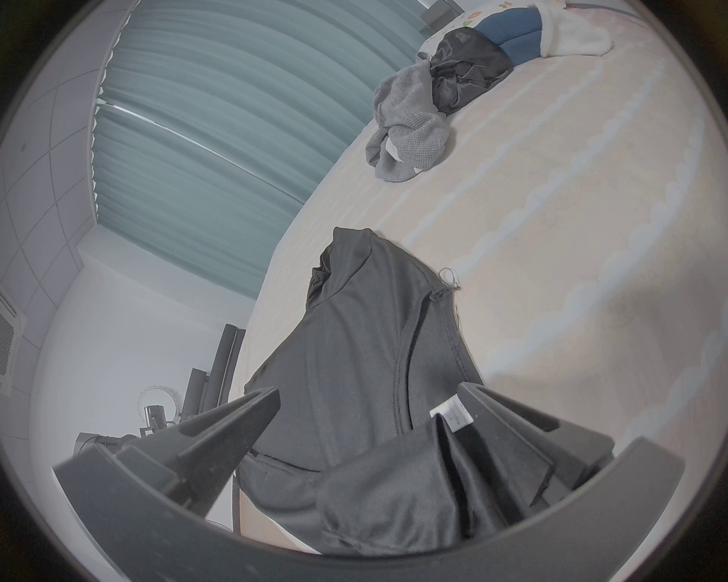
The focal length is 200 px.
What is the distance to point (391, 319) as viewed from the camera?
7.28 inches

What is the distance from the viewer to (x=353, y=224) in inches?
14.32

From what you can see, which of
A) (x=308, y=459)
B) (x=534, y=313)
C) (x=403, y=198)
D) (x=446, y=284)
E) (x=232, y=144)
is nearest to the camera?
(x=534, y=313)

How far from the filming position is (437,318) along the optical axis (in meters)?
0.148

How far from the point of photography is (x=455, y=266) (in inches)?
6.12

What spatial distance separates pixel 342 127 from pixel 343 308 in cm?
139.9

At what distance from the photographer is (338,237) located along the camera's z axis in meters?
0.361

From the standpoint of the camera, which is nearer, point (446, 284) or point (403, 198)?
point (446, 284)

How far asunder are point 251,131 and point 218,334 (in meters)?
2.097

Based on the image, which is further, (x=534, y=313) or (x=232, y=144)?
(x=232, y=144)

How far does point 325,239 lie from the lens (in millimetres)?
476

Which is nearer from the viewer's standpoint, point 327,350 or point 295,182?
point 327,350

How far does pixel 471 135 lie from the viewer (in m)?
0.192

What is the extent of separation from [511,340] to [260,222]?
6.460ft

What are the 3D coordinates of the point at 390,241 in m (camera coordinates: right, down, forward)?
(0.035, -0.064, 0.245)

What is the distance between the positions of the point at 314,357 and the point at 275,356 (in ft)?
0.659

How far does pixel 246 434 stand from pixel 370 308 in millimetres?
172

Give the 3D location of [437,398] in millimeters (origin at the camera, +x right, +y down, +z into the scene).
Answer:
(51, 74, 121)

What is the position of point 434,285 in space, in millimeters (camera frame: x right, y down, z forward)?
(59, -5, 157)

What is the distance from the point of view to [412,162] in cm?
24.1

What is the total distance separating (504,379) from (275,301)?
694 millimetres

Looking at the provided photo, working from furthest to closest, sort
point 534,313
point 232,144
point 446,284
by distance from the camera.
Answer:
point 232,144 > point 446,284 > point 534,313

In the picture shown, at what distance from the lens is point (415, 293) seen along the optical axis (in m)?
0.172
